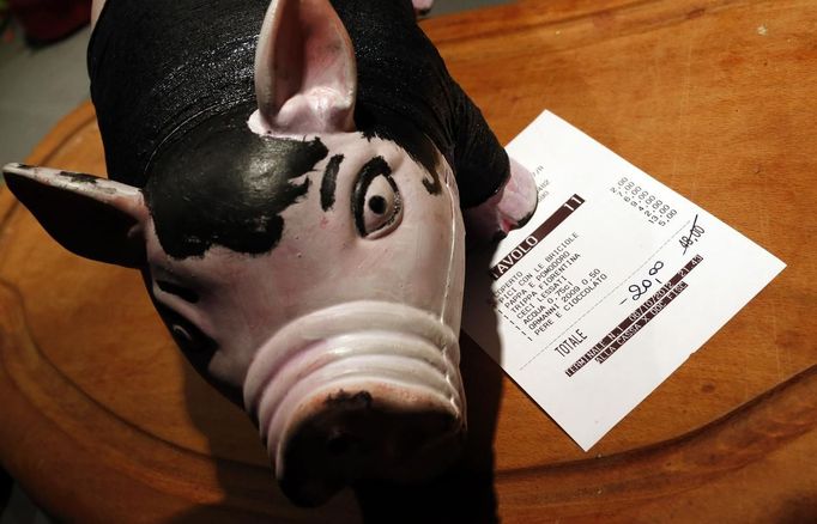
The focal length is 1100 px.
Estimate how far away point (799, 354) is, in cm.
30.6
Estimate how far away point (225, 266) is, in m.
0.240
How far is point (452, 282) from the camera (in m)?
0.258
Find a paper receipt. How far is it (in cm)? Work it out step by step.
Position in the image: (604, 281)
Opposite edges: (549, 413), (647, 176)
Span in the image = √((647 - 549)² + (413 - 176)²) = 256 px
Actual span ≈ 7.8 cm
Distance = focal length · actual span / span in the image = 1100 · 7.8 / 256 = 33.5 cm
